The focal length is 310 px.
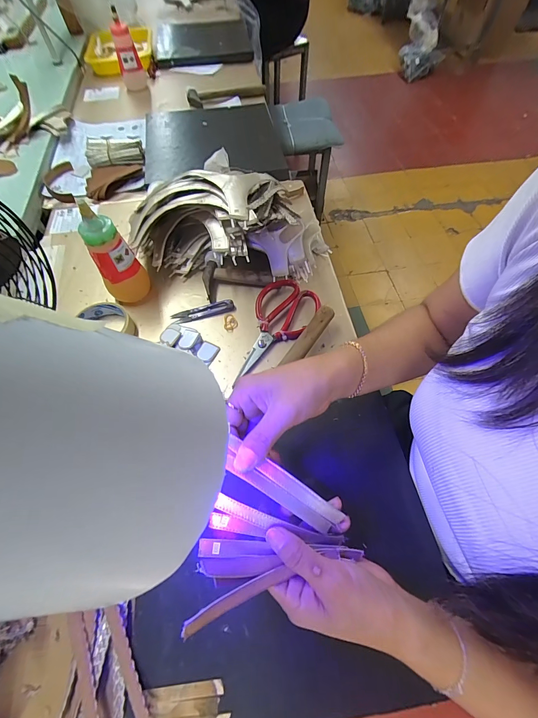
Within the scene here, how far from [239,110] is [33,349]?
38.88 inches

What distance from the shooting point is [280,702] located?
256mm

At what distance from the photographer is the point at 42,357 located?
68mm

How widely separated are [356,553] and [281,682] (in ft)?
0.439

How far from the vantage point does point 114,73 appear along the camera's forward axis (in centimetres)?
91.1

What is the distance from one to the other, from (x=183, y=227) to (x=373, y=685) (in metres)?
0.623

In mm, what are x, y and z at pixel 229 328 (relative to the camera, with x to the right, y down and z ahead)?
(-62, -46, 487)

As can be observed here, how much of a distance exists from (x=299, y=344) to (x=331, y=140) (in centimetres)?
110.8

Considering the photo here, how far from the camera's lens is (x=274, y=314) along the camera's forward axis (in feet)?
1.601

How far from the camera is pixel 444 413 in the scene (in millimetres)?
240

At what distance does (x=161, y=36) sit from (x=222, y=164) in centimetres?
84.3

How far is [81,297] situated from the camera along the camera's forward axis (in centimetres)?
52.0

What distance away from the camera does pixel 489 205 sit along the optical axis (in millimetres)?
1694

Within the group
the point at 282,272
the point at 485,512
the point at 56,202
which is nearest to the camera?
the point at 485,512

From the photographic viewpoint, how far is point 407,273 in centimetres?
153.5

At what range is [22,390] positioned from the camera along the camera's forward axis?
0.197 ft

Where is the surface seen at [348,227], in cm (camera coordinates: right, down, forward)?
(42.0, -69.1, 169.0)

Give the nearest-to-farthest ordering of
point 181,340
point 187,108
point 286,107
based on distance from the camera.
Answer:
point 181,340
point 187,108
point 286,107

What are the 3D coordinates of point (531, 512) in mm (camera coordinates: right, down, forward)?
(157, 92, 184)

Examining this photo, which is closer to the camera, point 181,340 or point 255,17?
point 181,340

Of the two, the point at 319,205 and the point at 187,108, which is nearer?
the point at 187,108

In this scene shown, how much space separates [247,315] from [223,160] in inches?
13.88

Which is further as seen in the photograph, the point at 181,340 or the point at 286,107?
the point at 286,107
